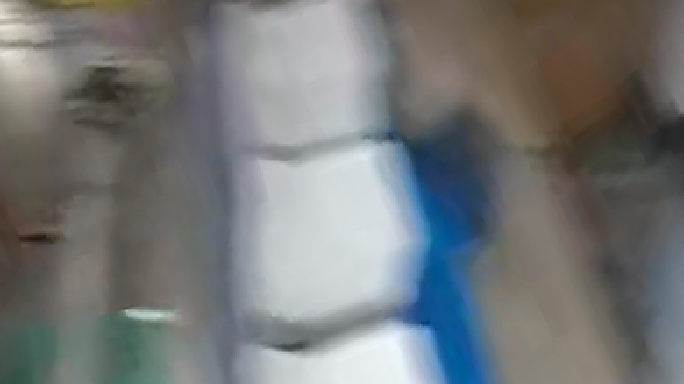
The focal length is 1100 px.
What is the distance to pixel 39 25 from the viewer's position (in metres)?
1.177

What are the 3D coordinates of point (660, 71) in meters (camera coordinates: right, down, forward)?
(0.443, -0.168, 1.535)

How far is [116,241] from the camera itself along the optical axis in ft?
3.526

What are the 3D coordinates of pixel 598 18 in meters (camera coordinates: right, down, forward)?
(0.343, -0.231, 1.476)

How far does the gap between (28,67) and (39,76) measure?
19 mm

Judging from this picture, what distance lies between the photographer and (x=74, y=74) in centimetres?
122.1

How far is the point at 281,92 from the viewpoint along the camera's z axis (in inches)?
46.52

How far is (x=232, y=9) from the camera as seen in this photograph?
1058mm

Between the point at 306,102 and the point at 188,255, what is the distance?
22.4 cm

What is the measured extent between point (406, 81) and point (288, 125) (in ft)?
0.461

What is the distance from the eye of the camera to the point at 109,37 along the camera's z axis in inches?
44.45

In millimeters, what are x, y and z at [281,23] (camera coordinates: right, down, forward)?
(-60, -167, 1104)

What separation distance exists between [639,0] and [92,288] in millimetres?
849

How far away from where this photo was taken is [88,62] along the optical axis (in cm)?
117.5

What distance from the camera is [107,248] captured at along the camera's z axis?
1.081 m

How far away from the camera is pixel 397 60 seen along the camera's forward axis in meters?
1.168
